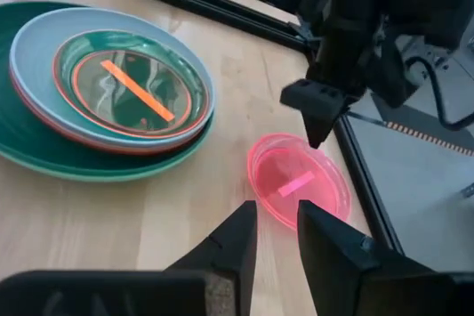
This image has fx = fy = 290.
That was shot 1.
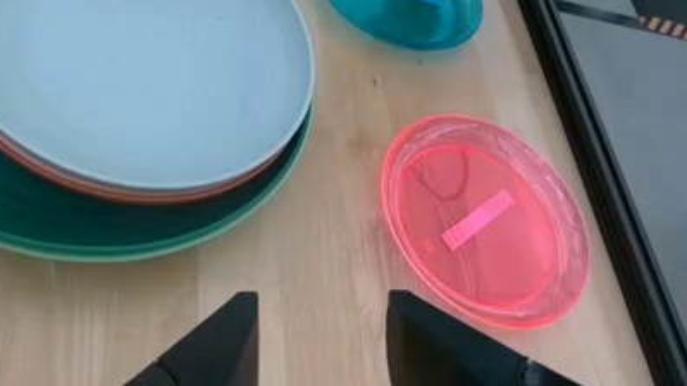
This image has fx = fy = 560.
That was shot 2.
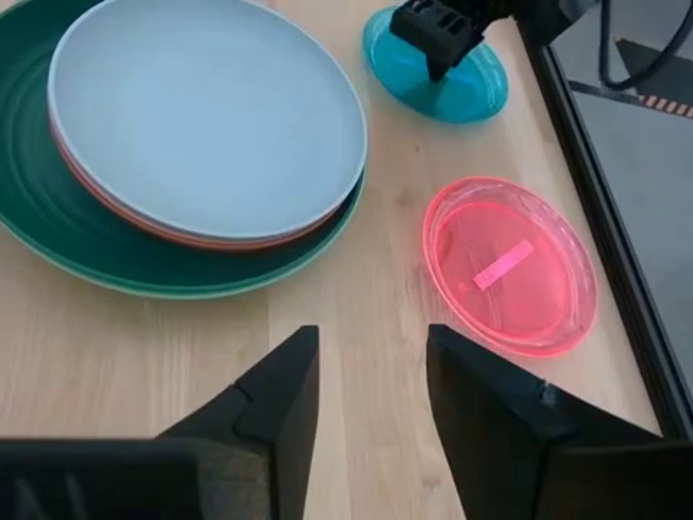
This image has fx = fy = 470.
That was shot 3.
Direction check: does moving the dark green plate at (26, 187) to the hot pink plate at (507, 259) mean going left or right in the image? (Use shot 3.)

right

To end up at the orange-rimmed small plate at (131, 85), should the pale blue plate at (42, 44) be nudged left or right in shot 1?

right

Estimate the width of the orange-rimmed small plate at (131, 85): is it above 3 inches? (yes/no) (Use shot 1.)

Yes

